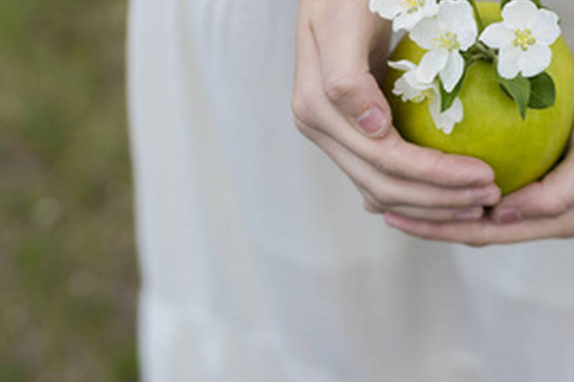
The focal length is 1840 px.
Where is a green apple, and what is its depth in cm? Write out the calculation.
Position in the image: (496, 116)
Edge pixels: (387, 97), (572, 129)
Size in pixels = sqrt((572 - 387)**2 + (129 - 97)**2) = 188 px
Actual size ~ 7.8 cm
Depth = focal length * actual size / size in pixels = 1840 * 7.8 / 188 = 76.3 cm
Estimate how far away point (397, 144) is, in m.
0.755
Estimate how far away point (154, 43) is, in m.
0.987
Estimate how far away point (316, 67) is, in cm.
78.0
